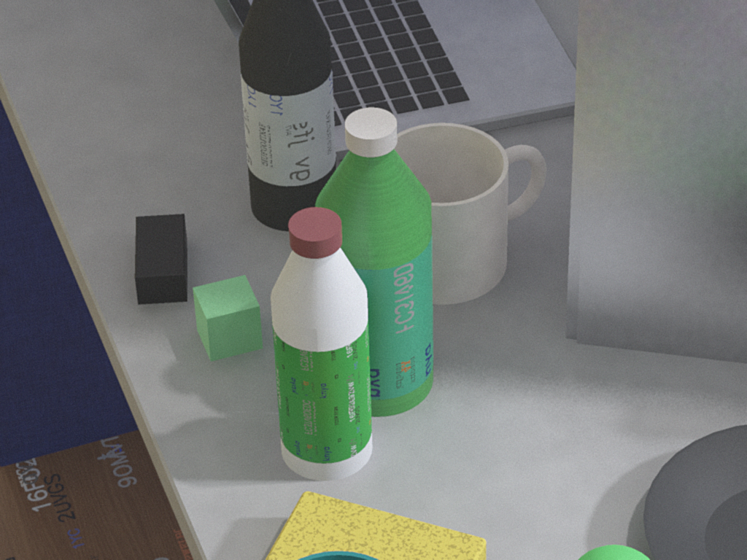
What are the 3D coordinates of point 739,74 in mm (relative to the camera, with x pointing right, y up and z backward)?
(210, 118, -1362)

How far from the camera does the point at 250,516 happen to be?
55.82 inches

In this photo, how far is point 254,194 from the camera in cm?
161.2

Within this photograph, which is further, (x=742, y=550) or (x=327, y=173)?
(x=327, y=173)

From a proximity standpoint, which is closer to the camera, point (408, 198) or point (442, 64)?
point (408, 198)

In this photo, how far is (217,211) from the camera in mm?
1634

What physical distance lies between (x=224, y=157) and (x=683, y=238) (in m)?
0.377

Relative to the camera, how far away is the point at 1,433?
2.493 metres

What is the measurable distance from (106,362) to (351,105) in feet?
2.798

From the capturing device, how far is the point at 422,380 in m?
1.476

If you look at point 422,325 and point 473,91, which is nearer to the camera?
point 422,325

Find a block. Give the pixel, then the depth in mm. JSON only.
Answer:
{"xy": [227, 318], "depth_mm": 1501}

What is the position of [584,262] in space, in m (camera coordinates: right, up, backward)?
(0.132, 0.011, -1.479)

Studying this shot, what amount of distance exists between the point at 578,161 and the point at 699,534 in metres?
0.235

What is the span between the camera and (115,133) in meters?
1.702

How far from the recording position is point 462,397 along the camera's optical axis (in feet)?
4.888

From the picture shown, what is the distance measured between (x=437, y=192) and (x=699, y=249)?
21.9cm

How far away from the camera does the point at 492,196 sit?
1513 millimetres
